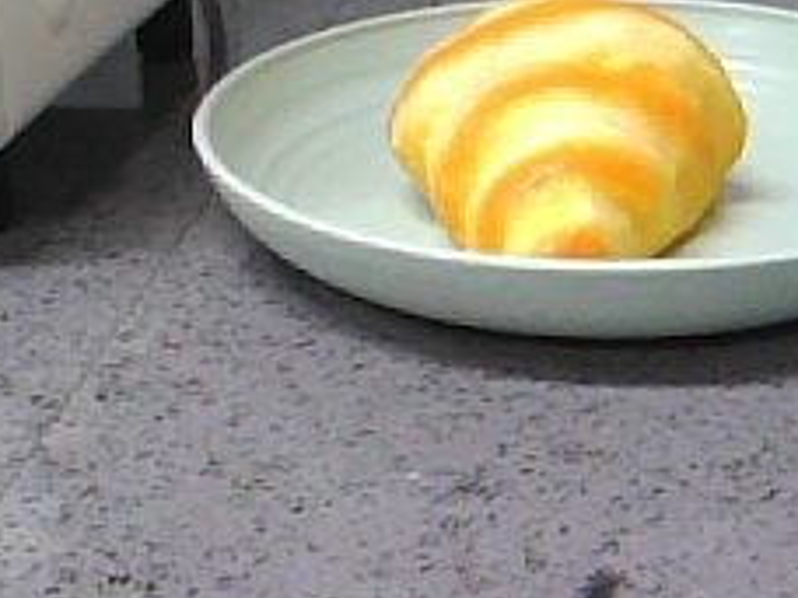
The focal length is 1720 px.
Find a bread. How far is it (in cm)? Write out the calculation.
Location: (572, 124)
Endpoints: (390, 122), (743, 122)
Apparent span = 743 - 390 = 353 px
Actual span ≈ 8.3 cm
Depth = focal length * actual span / apparent span = 1720 * 8.3 / 353 = 40.4 cm
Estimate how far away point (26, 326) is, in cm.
37.3
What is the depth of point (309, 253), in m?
0.36
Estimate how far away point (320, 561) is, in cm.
29.0
